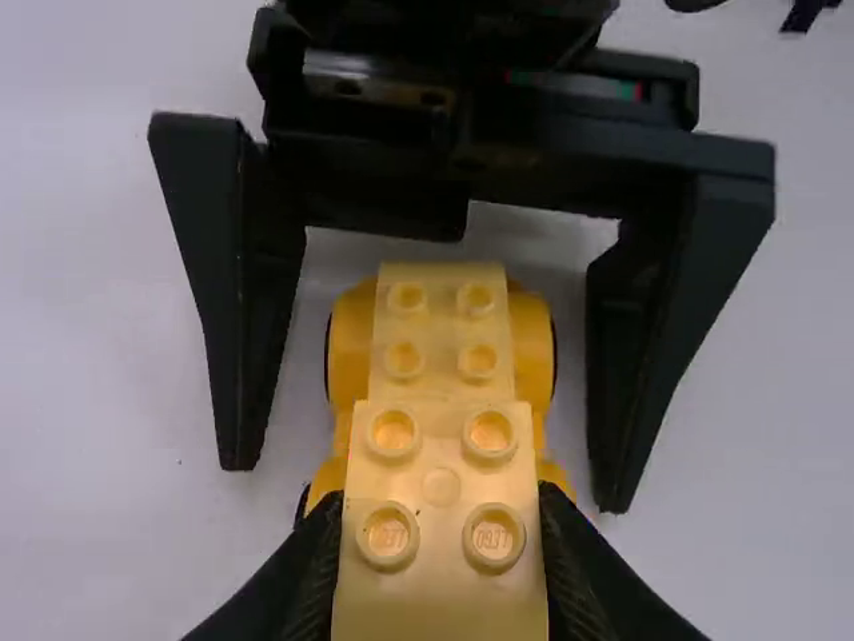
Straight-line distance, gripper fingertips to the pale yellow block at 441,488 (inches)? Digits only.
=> 0.5
